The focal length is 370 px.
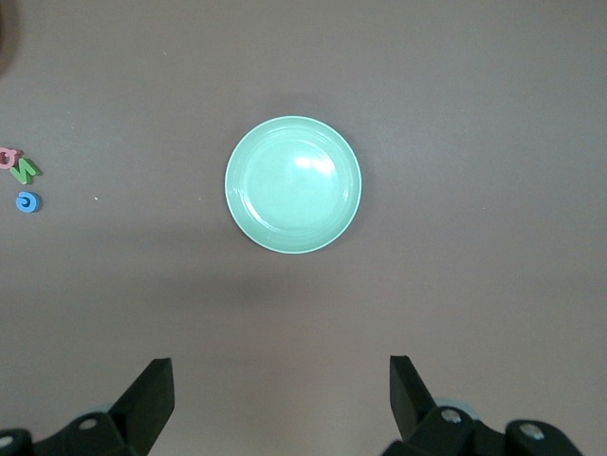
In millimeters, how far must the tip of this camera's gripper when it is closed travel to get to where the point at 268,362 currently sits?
461

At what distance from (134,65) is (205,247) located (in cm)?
29.0

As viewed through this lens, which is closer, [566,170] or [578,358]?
[566,170]

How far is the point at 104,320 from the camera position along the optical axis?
1.937 feet

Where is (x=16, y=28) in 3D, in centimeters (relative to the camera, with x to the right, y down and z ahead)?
(-42.3, -29.5, 53.4)

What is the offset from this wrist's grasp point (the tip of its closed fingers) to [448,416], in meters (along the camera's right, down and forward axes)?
(0.051, -0.007, -0.062)

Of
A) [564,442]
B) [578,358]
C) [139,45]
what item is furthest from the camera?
[578,358]

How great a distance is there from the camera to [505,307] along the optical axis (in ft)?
1.887

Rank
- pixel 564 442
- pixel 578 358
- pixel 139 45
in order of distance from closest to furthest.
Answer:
pixel 564 442
pixel 139 45
pixel 578 358

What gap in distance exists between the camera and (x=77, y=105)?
547mm

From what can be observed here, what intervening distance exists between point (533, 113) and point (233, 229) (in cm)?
48.0

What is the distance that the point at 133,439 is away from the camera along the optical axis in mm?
116

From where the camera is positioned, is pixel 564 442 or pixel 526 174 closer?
pixel 564 442

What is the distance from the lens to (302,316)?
0.584 meters

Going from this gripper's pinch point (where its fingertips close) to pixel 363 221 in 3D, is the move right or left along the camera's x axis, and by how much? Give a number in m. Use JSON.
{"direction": "right", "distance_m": 0.100}

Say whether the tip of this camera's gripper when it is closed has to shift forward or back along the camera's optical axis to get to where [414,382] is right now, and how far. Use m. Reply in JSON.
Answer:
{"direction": "back", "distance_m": 0.040}

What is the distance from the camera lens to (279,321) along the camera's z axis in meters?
0.585

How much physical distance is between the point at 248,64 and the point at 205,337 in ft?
1.403

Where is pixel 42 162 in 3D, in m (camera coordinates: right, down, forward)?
(-0.405, -0.102, 0.559)

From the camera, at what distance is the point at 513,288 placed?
571 millimetres

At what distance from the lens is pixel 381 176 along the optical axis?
1.815ft

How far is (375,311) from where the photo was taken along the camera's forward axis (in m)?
0.580

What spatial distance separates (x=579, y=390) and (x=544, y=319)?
0.137m

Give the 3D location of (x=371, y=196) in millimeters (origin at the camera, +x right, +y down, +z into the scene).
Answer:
(99, -50, 557)

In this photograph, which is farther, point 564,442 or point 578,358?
point 578,358

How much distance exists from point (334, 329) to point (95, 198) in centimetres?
42.6

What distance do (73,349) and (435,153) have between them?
656 millimetres
